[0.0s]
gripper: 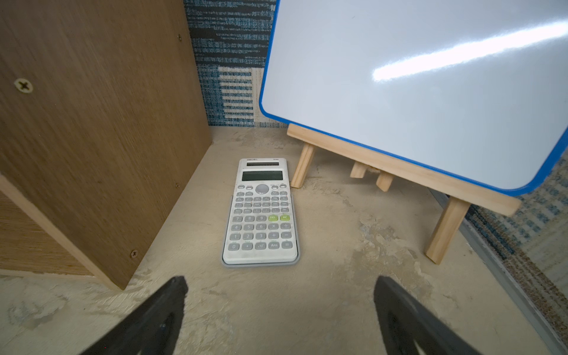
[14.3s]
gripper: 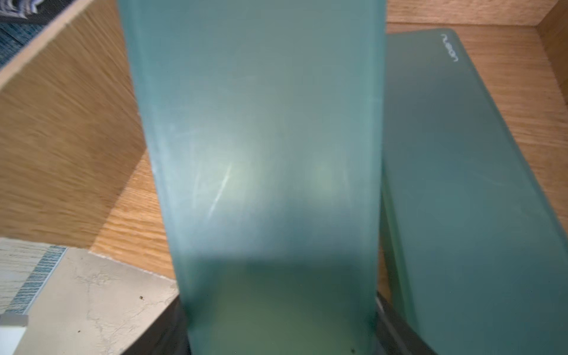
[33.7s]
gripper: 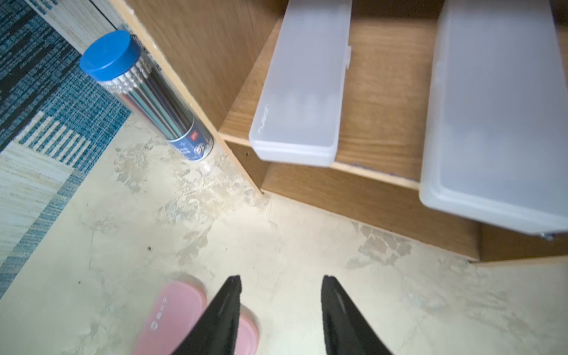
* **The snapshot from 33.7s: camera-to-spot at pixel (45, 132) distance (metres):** 0.424
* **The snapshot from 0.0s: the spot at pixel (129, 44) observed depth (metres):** 0.186
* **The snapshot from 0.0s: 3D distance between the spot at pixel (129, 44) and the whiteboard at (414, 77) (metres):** 0.274
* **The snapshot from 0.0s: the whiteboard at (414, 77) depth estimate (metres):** 0.193
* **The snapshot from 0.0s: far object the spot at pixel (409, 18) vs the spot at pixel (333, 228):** spot at pixel (333, 228)
